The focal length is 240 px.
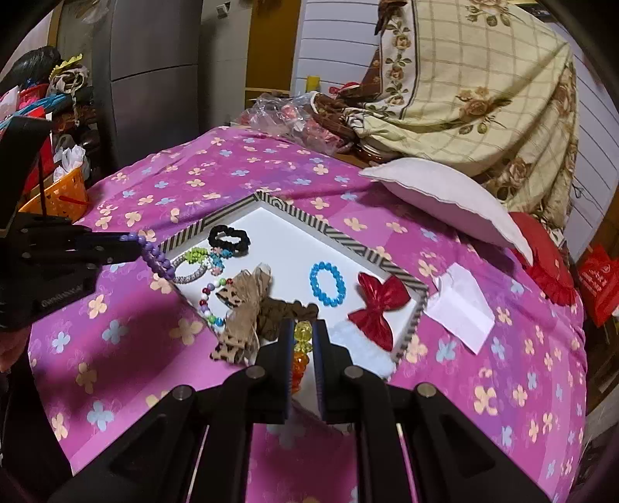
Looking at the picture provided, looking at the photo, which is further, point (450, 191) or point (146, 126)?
point (146, 126)

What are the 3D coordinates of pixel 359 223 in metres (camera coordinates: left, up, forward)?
(-0.117, 0.079, 0.439)

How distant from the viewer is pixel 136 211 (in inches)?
15.97

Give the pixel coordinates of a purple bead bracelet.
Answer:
(154, 257)

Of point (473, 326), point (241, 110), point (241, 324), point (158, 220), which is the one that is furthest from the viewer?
point (241, 110)

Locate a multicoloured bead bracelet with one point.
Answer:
[302,348]

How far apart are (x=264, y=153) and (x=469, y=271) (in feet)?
2.016

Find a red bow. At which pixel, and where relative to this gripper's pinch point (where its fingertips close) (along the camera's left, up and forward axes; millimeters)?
[377, 305], offset (-98, -15, 156)

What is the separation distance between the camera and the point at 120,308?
0.257m

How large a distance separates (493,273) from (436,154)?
0.466 m

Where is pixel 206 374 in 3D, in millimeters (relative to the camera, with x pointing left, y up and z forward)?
(99, -119, 223)

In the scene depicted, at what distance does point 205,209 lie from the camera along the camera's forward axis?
39.6 cm

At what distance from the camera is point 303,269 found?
0.341m

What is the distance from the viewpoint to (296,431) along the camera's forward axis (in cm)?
19.3

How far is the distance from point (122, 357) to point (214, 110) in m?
1.738

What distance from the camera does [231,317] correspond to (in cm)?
22.1

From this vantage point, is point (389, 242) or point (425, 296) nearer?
point (425, 296)

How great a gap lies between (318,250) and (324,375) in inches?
11.85

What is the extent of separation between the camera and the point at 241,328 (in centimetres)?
21.0

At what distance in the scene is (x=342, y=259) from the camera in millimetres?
360

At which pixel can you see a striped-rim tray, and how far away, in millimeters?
(298, 214), 387 millimeters

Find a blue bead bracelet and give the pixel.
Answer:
[327, 283]

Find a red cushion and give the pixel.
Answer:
(549, 264)
